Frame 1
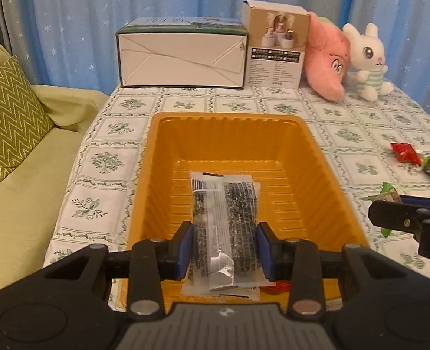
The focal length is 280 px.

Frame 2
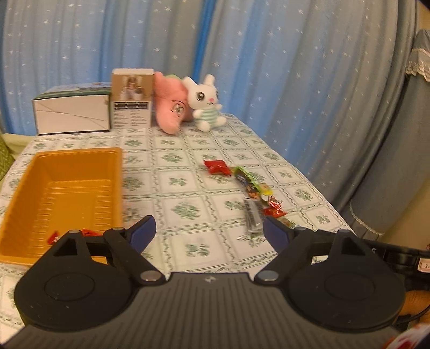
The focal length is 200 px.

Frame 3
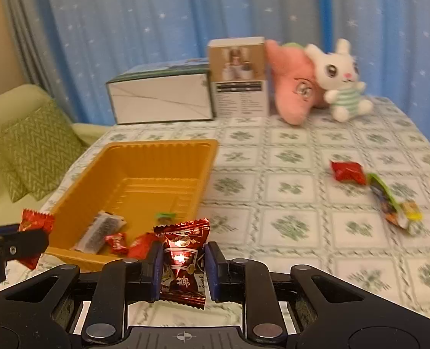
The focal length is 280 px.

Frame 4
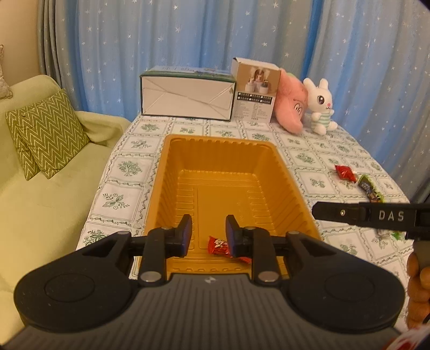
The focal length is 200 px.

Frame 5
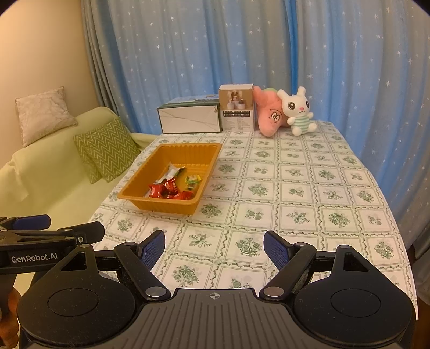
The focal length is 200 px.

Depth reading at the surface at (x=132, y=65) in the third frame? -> 110.0 cm
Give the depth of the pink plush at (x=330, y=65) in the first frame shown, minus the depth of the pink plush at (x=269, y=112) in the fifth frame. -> -17.5 cm
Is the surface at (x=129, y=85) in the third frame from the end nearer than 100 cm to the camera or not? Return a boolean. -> true
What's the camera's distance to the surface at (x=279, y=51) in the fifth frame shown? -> 71.0 cm
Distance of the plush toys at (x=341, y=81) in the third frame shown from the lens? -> 57.1 cm
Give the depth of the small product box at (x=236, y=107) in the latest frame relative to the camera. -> 74.9 cm
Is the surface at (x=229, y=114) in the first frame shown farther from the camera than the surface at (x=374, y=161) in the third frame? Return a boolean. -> false
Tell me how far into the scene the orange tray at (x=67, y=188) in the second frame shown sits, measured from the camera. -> 34.6 cm
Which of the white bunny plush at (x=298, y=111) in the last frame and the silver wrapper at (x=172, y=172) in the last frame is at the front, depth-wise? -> the silver wrapper
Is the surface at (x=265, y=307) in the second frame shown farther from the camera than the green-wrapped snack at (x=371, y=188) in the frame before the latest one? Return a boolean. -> false
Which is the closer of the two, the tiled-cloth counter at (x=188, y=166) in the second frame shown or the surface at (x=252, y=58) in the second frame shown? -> the tiled-cloth counter at (x=188, y=166) in the second frame shown
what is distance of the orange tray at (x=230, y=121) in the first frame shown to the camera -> 37.2 cm
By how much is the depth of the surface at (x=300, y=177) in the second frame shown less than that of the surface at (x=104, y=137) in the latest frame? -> 69.3 cm
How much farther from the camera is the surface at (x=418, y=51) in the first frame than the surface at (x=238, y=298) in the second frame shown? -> 64.0 cm
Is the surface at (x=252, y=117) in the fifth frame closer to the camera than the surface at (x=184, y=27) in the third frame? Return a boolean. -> true
